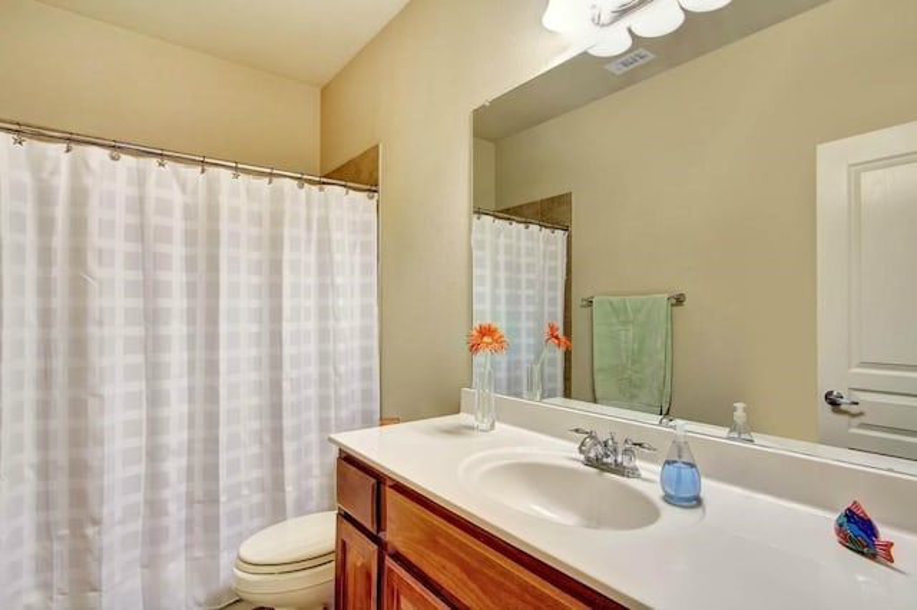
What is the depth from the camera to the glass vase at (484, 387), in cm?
138.4
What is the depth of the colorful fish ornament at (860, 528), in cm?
66.9
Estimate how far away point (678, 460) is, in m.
0.847
